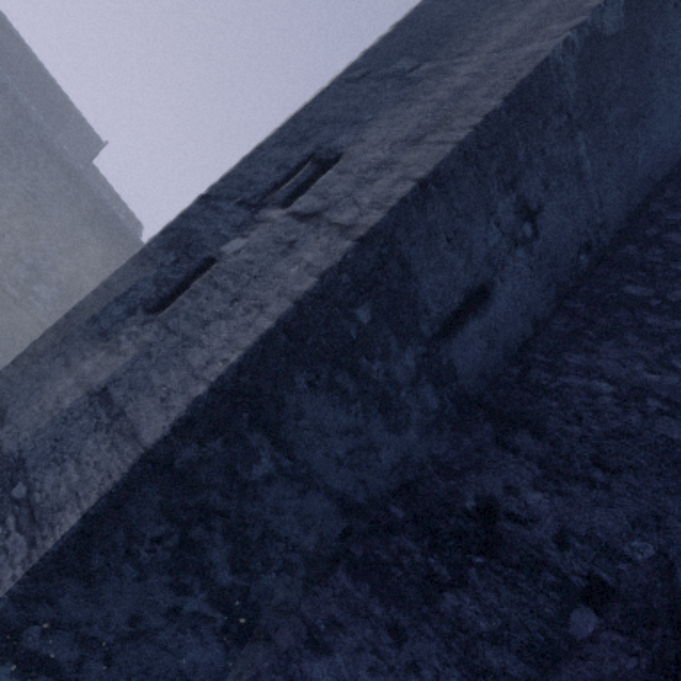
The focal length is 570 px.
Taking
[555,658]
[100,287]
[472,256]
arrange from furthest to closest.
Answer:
[100,287]
[472,256]
[555,658]

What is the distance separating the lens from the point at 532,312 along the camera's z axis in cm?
625

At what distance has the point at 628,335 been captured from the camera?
5932 millimetres

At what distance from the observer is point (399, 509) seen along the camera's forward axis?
561cm

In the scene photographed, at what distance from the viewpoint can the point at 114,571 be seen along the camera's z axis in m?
3.96

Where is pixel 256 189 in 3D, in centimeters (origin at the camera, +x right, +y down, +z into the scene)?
(-96, -168, 630)

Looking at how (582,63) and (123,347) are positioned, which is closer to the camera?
(123,347)

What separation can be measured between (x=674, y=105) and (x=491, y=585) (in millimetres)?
5487

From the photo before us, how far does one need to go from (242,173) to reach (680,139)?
4997 mm

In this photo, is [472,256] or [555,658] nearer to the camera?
[555,658]

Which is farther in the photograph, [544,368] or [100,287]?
[100,287]

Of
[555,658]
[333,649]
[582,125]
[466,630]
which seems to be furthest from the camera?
[582,125]

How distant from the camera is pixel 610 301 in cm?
634

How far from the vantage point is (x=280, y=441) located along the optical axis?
4.60 meters

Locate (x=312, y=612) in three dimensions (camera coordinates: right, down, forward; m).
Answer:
(-0.29, 2.52, 5.22)

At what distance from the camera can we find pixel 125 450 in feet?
13.1

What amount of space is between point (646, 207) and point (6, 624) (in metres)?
7.48

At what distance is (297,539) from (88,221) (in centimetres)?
2518

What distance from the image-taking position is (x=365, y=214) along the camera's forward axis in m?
4.81

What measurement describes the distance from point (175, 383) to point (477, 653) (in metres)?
3.09

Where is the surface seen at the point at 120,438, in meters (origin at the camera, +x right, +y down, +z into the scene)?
(-1.69, 0.75, 4.13)

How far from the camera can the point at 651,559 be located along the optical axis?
14.4 feet

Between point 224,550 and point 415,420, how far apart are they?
2160 mm
